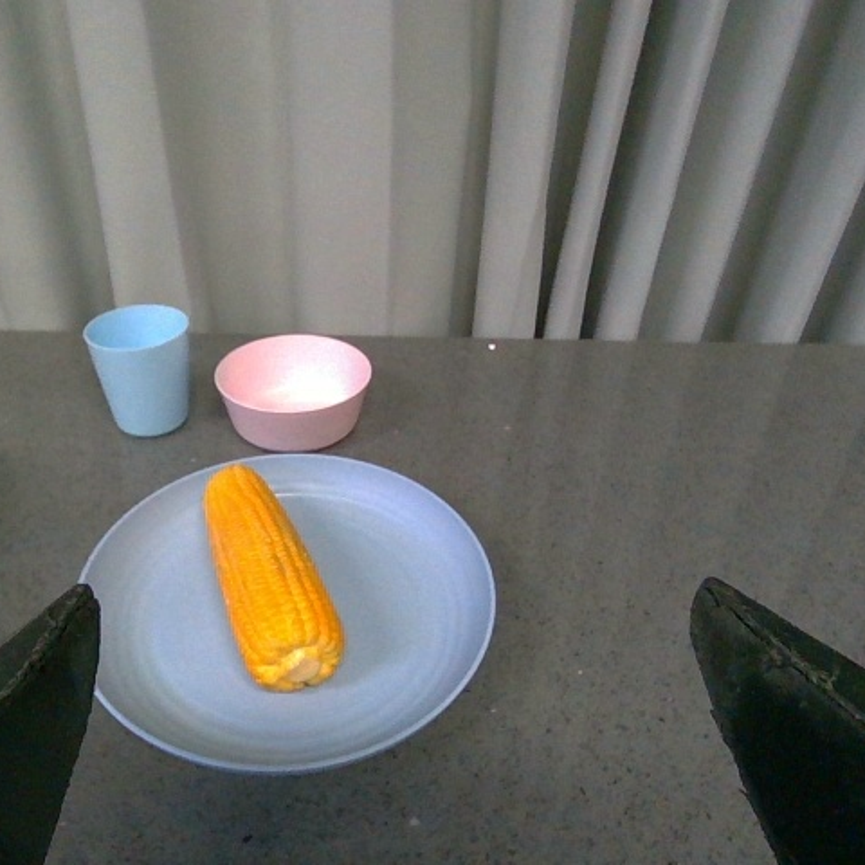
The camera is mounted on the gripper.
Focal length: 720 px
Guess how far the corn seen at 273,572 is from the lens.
0.365 meters
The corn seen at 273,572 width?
0.050 meters
